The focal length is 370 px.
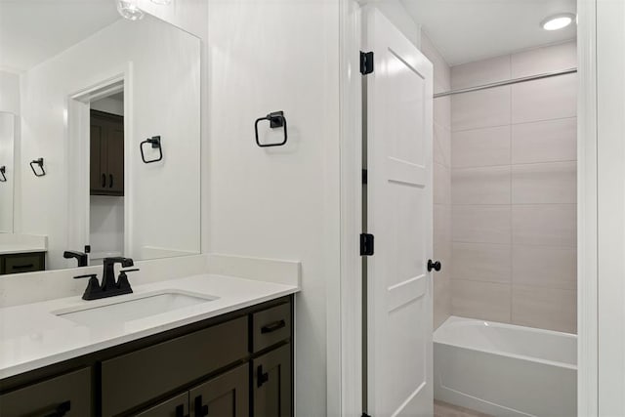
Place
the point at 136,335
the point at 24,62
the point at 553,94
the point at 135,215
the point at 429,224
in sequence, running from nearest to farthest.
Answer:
1. the point at 136,335
2. the point at 24,62
3. the point at 135,215
4. the point at 429,224
5. the point at 553,94

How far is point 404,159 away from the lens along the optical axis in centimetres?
183

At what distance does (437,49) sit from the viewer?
2.89m

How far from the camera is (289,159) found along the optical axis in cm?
165

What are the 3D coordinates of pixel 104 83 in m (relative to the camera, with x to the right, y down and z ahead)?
(-0.88, -0.53, 1.55)

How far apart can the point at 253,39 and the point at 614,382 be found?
188cm

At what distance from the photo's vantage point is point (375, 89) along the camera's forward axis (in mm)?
1582

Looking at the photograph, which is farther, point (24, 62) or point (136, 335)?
point (24, 62)

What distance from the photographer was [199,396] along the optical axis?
1.19 meters

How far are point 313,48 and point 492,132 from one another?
2.08 m

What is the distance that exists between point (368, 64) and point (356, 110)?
220mm

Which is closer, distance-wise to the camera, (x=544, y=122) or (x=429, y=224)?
(x=429, y=224)

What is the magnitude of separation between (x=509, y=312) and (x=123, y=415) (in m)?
2.91

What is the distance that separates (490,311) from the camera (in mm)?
3047

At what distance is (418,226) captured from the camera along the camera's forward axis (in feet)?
6.47

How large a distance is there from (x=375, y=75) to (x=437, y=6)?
44.1 inches

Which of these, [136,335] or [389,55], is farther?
[389,55]

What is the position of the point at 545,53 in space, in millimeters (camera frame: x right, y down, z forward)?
(1800, -1200, 2840)

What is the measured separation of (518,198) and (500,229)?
0.28m

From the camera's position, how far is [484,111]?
3066 mm

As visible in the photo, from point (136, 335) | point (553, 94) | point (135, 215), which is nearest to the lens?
point (136, 335)

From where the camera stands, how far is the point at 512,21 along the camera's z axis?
248 centimetres

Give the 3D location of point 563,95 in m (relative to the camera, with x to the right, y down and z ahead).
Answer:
(1.88, -0.84, 2.74)
